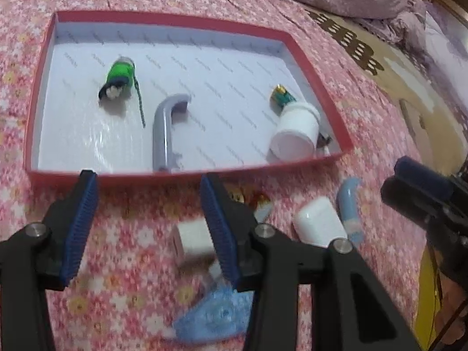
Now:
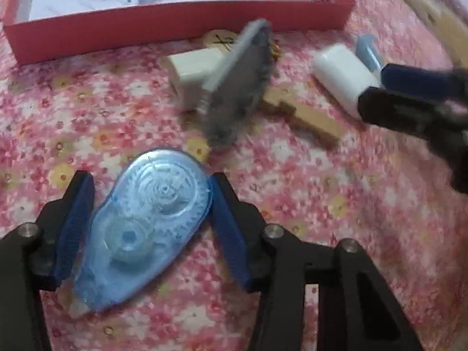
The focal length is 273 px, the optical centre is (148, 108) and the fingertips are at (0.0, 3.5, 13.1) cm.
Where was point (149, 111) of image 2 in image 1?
[151, 261]
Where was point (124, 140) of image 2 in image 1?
[130, 283]
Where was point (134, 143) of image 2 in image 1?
[138, 288]
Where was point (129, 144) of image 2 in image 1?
[134, 288]
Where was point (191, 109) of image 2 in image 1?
[186, 267]
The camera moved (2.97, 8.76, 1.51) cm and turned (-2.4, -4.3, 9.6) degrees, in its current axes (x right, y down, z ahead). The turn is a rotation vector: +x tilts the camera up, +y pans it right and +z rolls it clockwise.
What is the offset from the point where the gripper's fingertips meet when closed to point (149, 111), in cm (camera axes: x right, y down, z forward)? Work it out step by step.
Match in image 1: (151, 261)
Lens distortion: too large to triangulate
Depth by eye ≈ 14.5 cm
Right of the camera = (x - centre x) · depth / focal length = (149 - 148) · 14.5 / 273 = 0.1 cm
Down from the camera = (y - centre y) · depth / focal length = (111 - 108) · 14.5 / 273 = 0.2 cm
From the fingertips = (right, down, depth) - fingertips = (0.1, 0.2, 14.5) - (0.0, 3.5, 13.1) = (0.1, -3.3, 1.4) cm
Would closing now pinch that exact spot? no
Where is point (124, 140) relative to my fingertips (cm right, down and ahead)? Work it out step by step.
Match in image 1: (130, 283)
Lens distortion: too large to triangulate
Depth by eye ≈ 13.5 cm
Right of the camera = (x - centre x) · depth / focal length = (124 - 148) · 13.5 / 273 = -1.2 cm
Down from the camera = (y - centre y) · depth / focal length = (140 - 108) · 13.5 / 273 = 1.6 cm
From the fingertips = (right, down, depth) - fingertips = (-1.2, 1.6, 13.5) - (0.0, 3.5, 13.1) = (-1.2, -1.9, 0.4) cm
Would closing now pinch that exact spot? maybe
